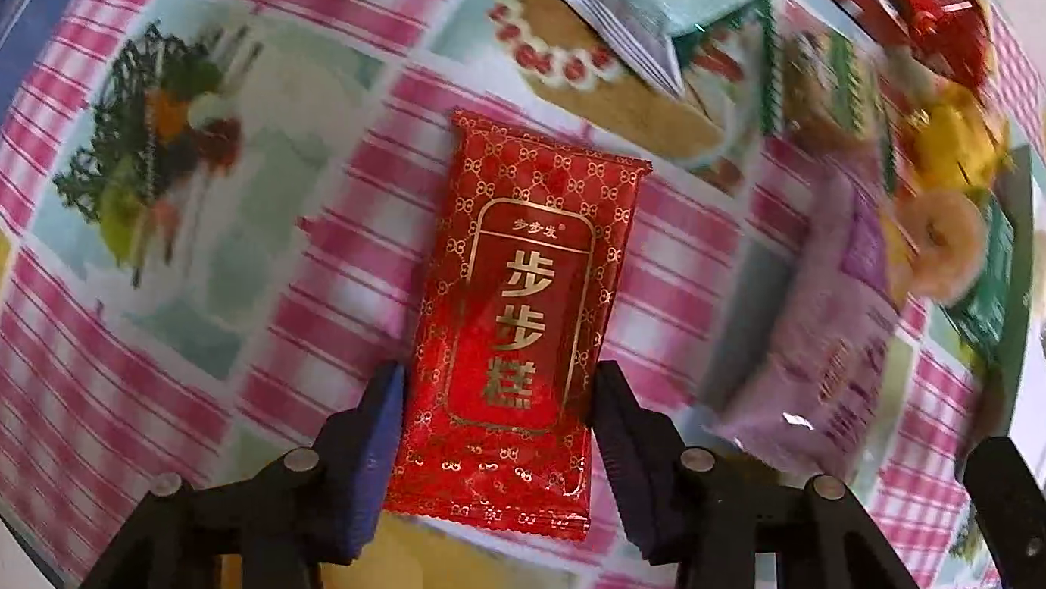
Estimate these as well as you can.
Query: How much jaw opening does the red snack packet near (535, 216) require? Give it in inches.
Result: Roughly 1.9 in.
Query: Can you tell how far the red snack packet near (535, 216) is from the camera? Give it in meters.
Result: Approximately 0.124 m.
